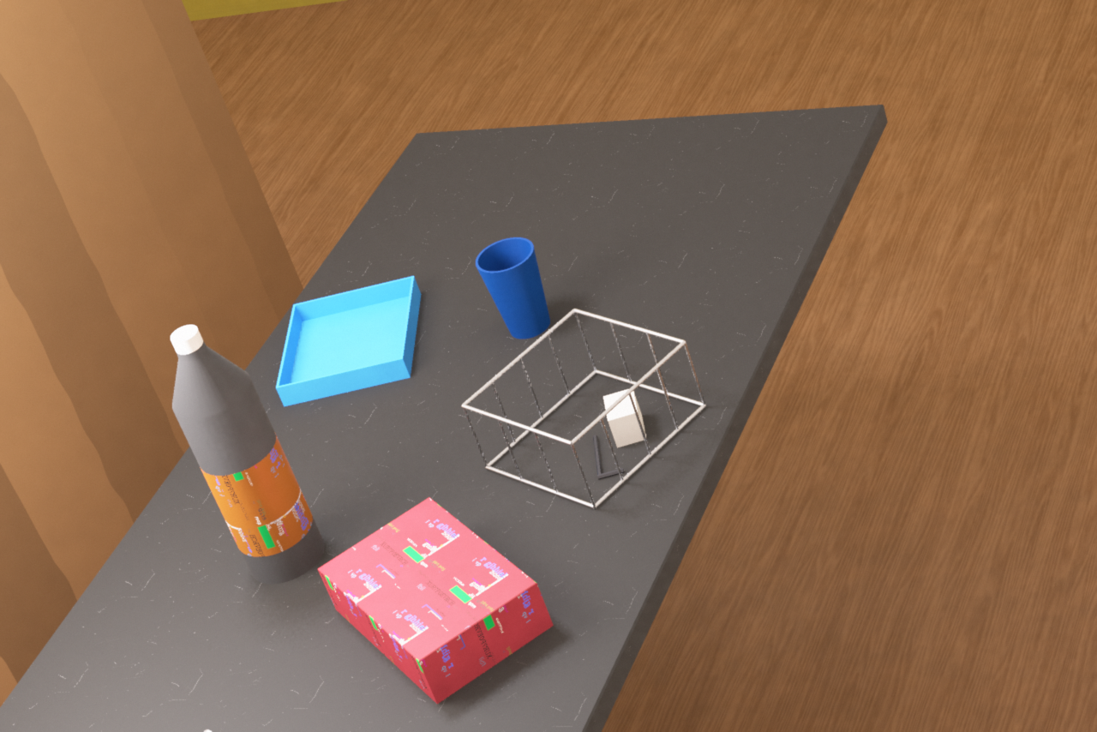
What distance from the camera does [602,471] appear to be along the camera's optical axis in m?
2.583

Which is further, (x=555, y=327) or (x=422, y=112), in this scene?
(x=422, y=112)

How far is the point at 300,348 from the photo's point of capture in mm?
2971

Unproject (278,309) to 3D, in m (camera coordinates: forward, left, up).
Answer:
(3.593, 0.411, 0.087)

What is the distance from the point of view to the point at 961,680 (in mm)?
3211

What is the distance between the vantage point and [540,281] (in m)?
2.819

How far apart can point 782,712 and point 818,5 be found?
2.080 metres

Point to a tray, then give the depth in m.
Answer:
[350, 341], 2.949 m

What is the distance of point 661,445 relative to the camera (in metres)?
2.582

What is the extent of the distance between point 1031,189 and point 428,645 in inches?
83.53

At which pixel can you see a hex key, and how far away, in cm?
(598, 462), 258.9 cm

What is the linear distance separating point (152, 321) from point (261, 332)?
27.3cm

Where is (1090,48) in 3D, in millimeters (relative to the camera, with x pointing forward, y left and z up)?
(4460, -1022, 599)

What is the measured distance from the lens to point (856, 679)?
10.735ft

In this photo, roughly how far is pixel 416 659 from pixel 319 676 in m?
0.161

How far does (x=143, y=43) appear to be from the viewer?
329.9cm

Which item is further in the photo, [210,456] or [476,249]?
[476,249]

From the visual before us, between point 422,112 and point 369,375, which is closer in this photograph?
point 369,375

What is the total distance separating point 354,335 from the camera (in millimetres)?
2958
